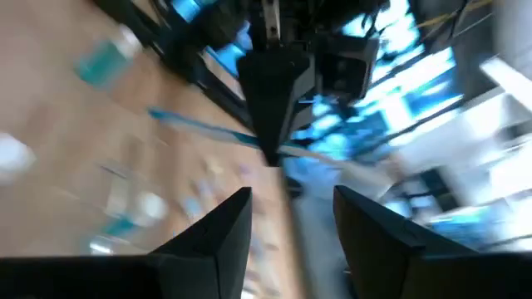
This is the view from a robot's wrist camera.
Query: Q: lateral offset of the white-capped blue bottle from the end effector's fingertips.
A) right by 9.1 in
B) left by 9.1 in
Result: B
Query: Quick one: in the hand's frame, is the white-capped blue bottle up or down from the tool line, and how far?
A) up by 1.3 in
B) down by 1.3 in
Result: A
